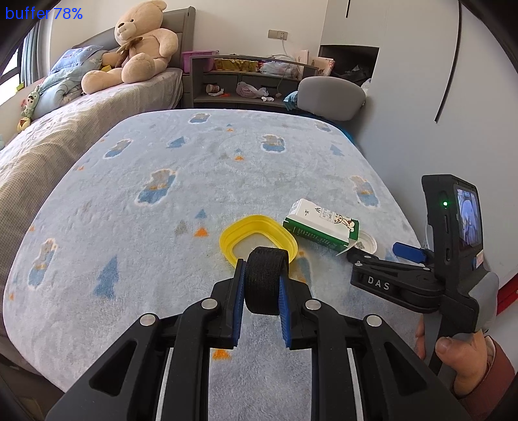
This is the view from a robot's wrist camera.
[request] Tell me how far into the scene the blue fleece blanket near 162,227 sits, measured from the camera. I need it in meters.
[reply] 0.219
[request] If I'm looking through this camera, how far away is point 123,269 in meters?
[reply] 0.174
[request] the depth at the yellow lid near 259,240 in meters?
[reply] 0.223
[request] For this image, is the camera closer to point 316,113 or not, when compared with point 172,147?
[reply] No
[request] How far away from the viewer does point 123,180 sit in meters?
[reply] 0.267
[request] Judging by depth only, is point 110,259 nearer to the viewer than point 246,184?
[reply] Yes
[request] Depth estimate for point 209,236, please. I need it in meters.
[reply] 0.219
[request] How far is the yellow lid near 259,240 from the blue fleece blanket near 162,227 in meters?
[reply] 0.117
